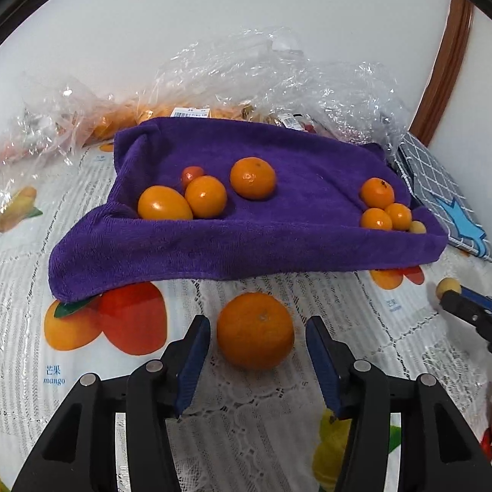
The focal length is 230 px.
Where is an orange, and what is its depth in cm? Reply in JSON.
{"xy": [255, 330], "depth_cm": 10.4}
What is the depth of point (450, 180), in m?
0.391
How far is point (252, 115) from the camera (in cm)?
31.6
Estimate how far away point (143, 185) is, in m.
0.169
